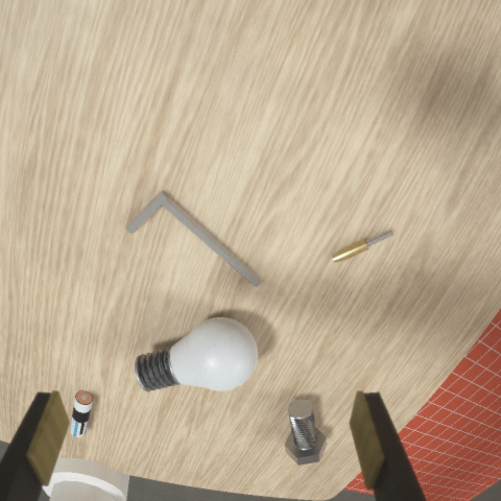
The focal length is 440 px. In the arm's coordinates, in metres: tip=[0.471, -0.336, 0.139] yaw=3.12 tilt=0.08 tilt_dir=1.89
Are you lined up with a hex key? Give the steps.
Hex key: pixel (194, 229)
Going straight down, the gripper lands at: (209, 227)
Offset right in the picture ≈ -0.009 m
Offset up in the picture ≈ 0.003 m
Picture right, in the arm's axes = (cos(yaw), sin(yaw)) = (cos(3.12), sin(3.12)) = (-1.000, 0.022)
Picture up, in the arm's axes = (-sin(yaw), cos(yaw)) = (-0.022, -1.000)
Move = offset right · picture right + offset up · picture up = -0.009 · (-1.000, 0.022) + 0.003 · (-0.022, -1.000) = (0.009, -0.003) m
Goal = tip + move = (0.471, -0.336) + (0.009, -0.003) = (0.480, -0.339) m
Length of the move = √(0.009² + (-0.003)²) = 0.009 m
Lined up (within 0.02 m)? 0.009 < 0.02, so yes
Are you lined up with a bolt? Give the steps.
Bolt: pixel (304, 434)
Going straight down, the gripper lands at: (209, 227)
Offset right in the picture ≈ 0.066 m
Offset up in the picture ≈ -0.170 m
Picture right, in the arm's axes = (cos(yaw), sin(yaw)) = (cos(3.12), sin(3.12)) = (-1.000, 0.022)
Picture up, in the arm's axes = (-sin(yaw), cos(yaw)) = (-0.022, -1.000)
Move = offset right · picture right + offset up · picture up = 0.066 · (-1.000, 0.022) + (-0.170) · (-0.022, -1.000) = (-0.062, 0.171) m
Goal = tip + move = (0.471, -0.336) + (-0.062, 0.171) = (0.409, -0.165) m
Length of the move = √((-0.062)² + 0.171²) = 0.182 m
Lined up (within 0.02 m)? 0.182 ≥ 0.02, so no
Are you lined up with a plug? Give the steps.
Plug: pixel (359, 246)
Going straight down, the gripper lands at: (209, 227)
Offset right in the picture ≈ 0.088 m
Offset up in the picture ≈ -0.011 m
Picture right, in the arm's axes = (cos(yaw), sin(yaw)) = (cos(3.12), sin(3.12)) = (-1.000, 0.022)
Picture up, in the arm's axes = (-sin(yaw), cos(yaw)) = (-0.022, -1.000)
Move = offset right · picture right + offset up · picture up = 0.088 · (-1.000, 0.022) + (-0.011) · (-0.022, -1.000) = (-0.088, 0.013) m
Goal = tip + move = (0.471, -0.336) + (-0.088, 0.013) = (0.383, -0.323) m
Length of the move = √((-0.088)² + 0.013²) = 0.089 m
Lined up (within 0.02 m)? 0.089 ≥ 0.02, so no
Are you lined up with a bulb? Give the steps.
Bulb: pixel (201, 358)
Going straight down, the gripper lands at: (209, 227)
Offset right in the picture ≈ -0.008 m
Offset up in the picture ≈ -0.065 m
Picture right, in the arm's axes = (cos(yaw), sin(yaw)) = (cos(3.12), sin(3.12)) = (-1.000, 0.022)
Picture up, in the arm's axes = (-sin(yaw), cos(yaw)) = (-0.022, -1.000)
Move = offset right · picture right + offset up · picture up = -0.008 · (-1.000, 0.022) + (-0.065) · (-0.022, -1.000) = (0.009, 0.065) m
Goal = tip + move = (0.471, -0.336) + (0.009, 0.065) = (0.480, -0.271) m
Length of the move = √(0.009² + 0.065²) = 0.066 m
Lined up (within 0.02 m)? 0.066 ≥ 0.02, so no
